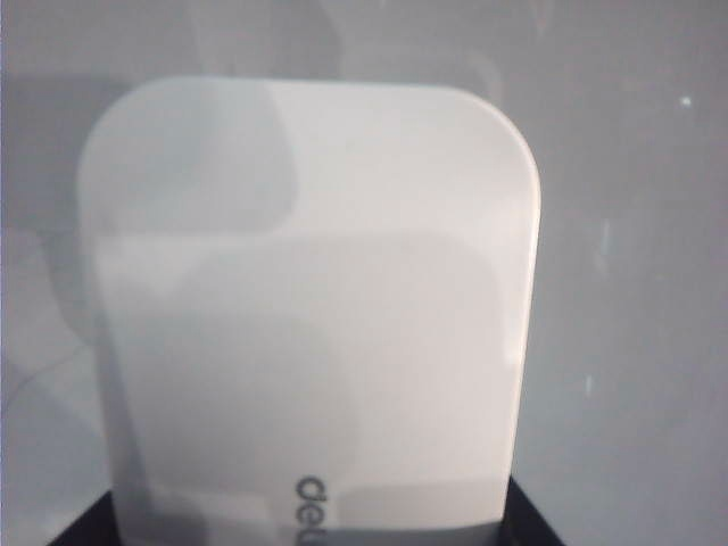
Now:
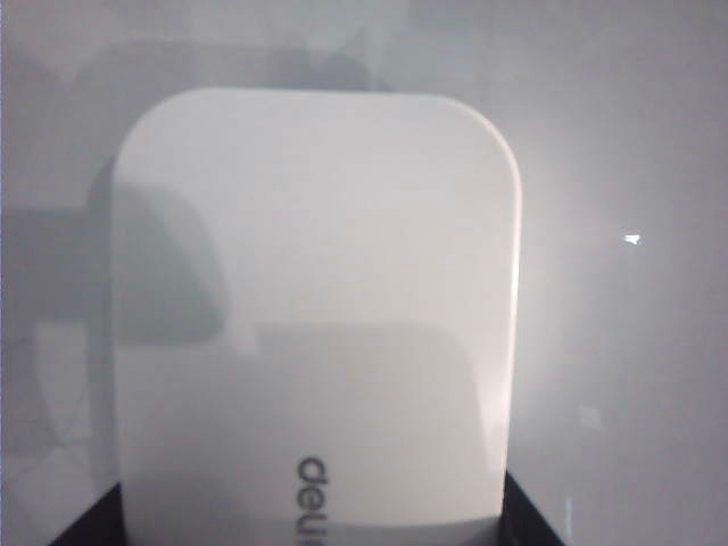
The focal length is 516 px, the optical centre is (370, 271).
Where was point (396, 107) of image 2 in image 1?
moved
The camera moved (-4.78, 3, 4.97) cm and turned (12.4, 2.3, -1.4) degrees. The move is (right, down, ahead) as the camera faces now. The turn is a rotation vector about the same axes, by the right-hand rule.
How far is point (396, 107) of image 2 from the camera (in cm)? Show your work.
Same point in image 1: it moved, so can't triangulate
Depth by eye ≈ 7.1 cm
